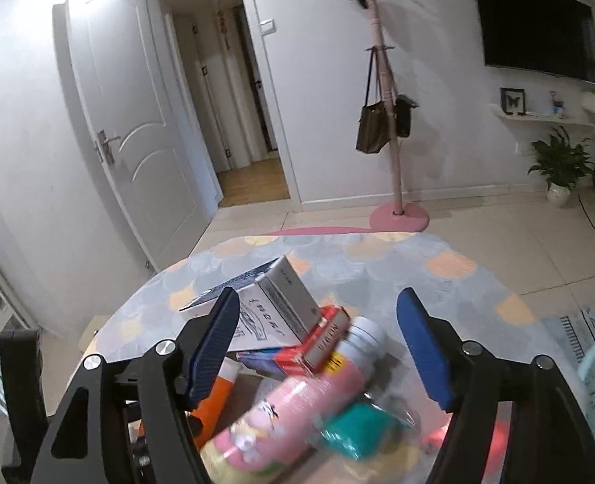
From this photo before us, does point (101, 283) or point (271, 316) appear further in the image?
point (101, 283)

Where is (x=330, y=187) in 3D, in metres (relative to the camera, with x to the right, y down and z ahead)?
(0.220, -0.366, 1.807)

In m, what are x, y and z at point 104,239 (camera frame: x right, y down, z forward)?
(-1.097, 0.005, 1.278)

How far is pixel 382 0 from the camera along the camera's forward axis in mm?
1025

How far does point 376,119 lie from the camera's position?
1177 millimetres

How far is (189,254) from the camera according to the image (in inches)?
74.65

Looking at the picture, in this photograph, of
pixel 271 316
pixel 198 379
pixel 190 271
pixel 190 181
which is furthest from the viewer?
pixel 190 181

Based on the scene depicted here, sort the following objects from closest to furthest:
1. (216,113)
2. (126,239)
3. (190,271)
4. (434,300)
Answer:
(434,300), (190,271), (126,239), (216,113)

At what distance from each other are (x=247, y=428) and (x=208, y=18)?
3.508 m

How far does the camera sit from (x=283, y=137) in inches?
65.63

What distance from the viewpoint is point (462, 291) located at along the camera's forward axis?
0.236 metres

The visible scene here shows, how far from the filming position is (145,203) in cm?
148.3

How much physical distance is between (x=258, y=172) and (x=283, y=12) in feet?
6.204

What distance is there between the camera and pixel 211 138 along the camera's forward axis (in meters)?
3.019

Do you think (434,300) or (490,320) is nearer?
(490,320)

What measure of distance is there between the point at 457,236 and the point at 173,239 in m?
1.774

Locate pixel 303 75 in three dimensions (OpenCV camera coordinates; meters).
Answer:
(0.021, -0.967, 1.397)

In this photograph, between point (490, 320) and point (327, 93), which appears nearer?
point (490, 320)

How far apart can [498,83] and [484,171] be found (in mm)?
608

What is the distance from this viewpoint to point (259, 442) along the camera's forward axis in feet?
0.458

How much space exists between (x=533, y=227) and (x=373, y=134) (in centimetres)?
113.0

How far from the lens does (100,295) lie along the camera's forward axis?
1.231 metres

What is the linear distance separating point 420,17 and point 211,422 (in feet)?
5.856
